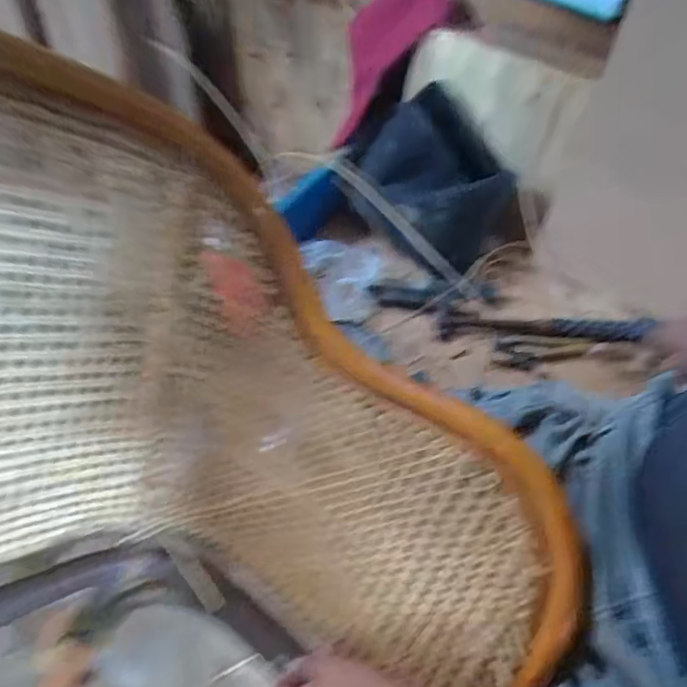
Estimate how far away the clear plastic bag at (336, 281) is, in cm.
69.9
